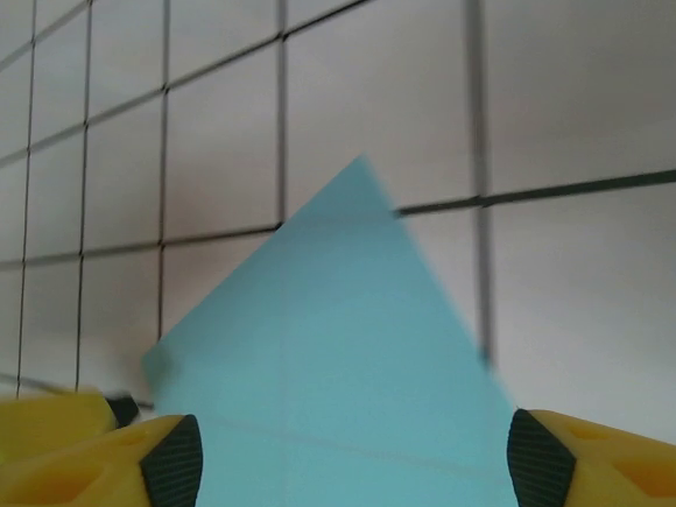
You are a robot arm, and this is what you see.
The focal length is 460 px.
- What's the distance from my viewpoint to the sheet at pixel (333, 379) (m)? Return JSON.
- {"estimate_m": 0.204}
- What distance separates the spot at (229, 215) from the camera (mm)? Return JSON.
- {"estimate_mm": 252}
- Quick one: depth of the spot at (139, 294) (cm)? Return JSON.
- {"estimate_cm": 29.6}
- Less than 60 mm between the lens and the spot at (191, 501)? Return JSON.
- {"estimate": false}
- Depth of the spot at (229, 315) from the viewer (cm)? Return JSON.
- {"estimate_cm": 24.6}
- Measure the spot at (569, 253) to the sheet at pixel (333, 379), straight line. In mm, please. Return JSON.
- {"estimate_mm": 110}
